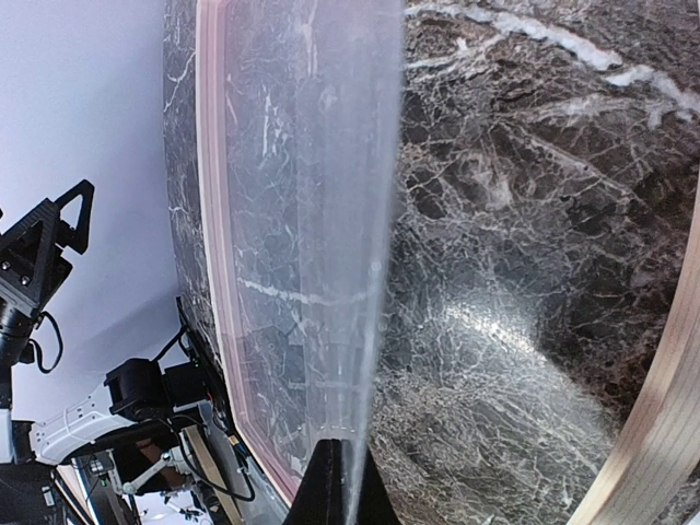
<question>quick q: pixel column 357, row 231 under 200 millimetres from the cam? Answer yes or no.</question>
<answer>yes</answer>
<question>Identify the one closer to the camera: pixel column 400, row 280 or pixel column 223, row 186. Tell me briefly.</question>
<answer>Pixel column 400, row 280, I think.</answer>
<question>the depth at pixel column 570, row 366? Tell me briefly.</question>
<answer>The depth is 88 millimetres.</answer>
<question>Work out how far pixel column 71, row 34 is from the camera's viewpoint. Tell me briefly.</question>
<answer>The depth is 426 millimetres.</answer>
